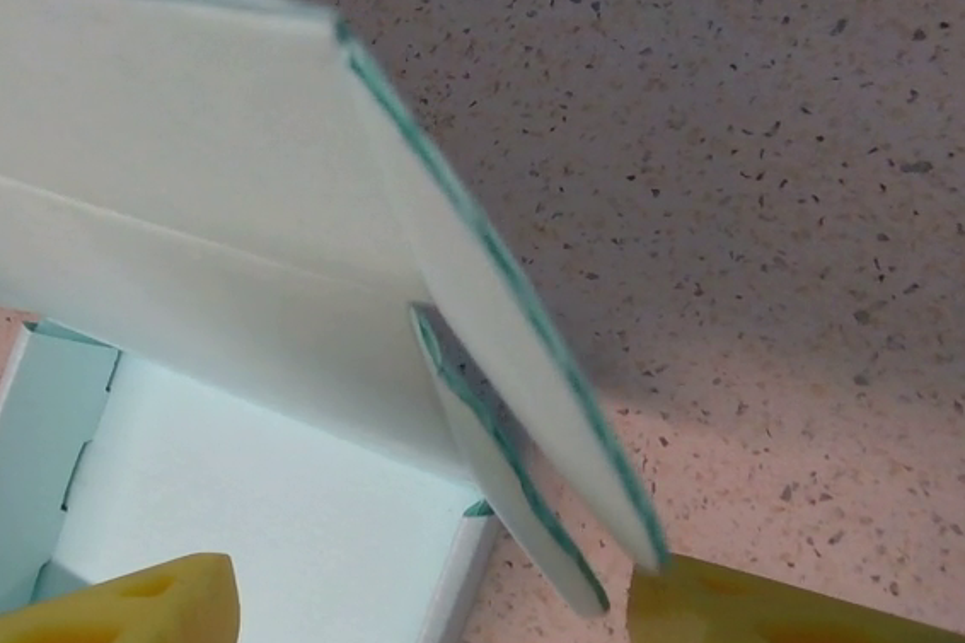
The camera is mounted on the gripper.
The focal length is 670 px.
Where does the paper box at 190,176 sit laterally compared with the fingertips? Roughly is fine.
That's 1 inch left.
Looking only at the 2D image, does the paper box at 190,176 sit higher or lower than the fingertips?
The paper box at 190,176 is higher in the 2D image.
